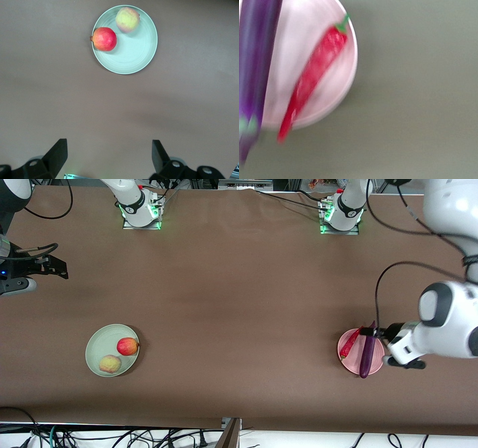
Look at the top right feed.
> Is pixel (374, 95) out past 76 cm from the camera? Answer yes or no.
no
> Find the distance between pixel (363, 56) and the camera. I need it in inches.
Maybe 14.3 in.
